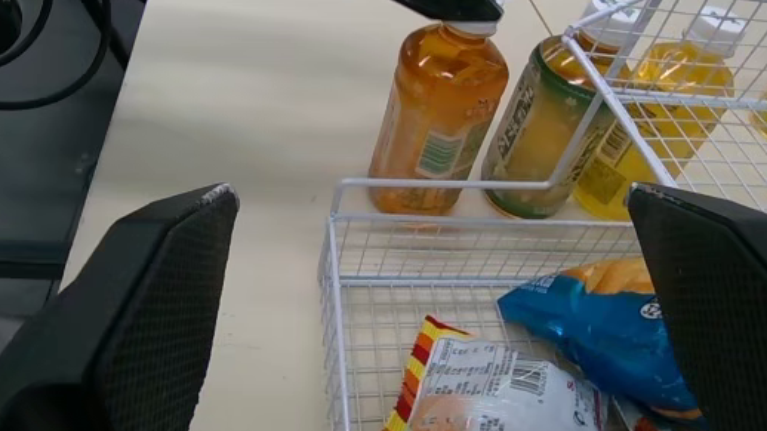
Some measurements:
The white cap at pixel (717,30) — how wide is it in reality?
A) 5.2 centimetres B) 2.6 centimetres C) 0.6 centimetres D) 1.3 centimetres
=> B
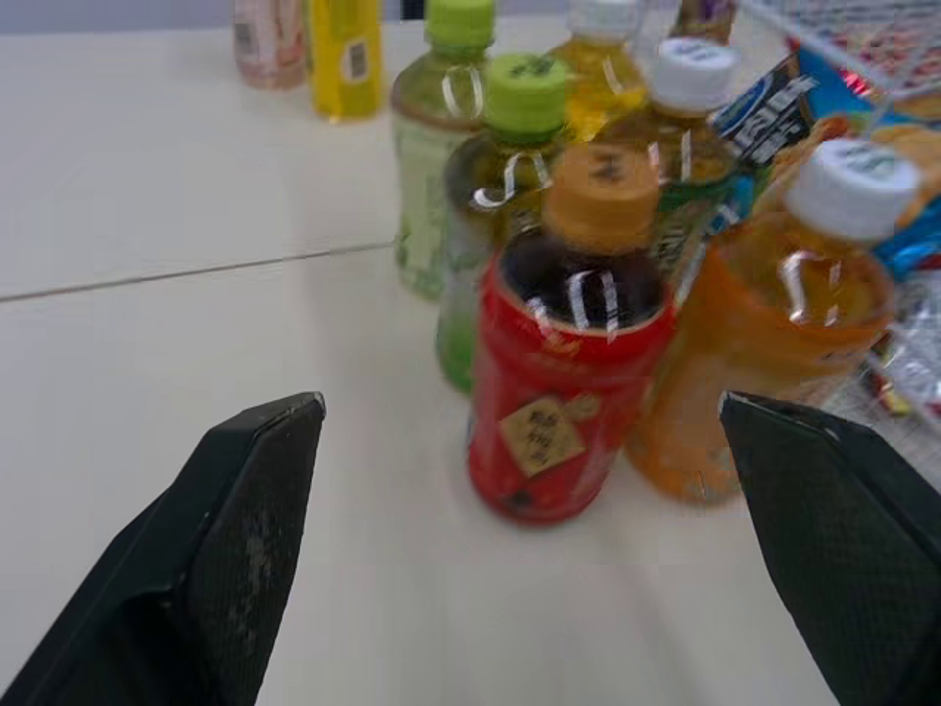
The red bottle at pixel (577,315) — how wide is it in reality?
A) 5.7 centimetres B) 3.7 centimetres
=> A
